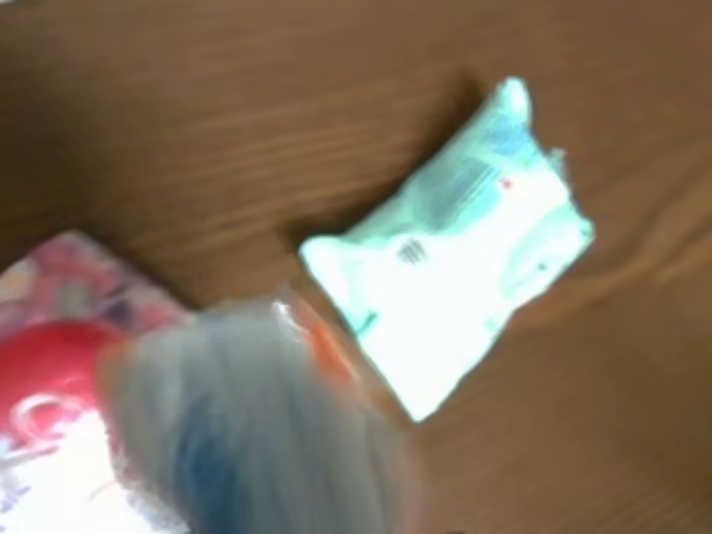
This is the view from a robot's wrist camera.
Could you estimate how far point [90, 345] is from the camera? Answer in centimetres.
Point [90, 345] is at a depth of 19.5 cm.

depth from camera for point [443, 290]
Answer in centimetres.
From the viewpoint of this photo, point [443, 290] is 27.3 cm away.

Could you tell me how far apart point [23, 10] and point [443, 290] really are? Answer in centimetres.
A straight line from point [23, 10] to point [443, 290] would be 18.7 cm long.

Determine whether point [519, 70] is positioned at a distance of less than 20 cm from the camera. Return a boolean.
false

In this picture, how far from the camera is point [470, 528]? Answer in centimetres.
Point [470, 528] has a depth from the camera of 28.7 cm.

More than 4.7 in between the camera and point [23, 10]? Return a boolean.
true

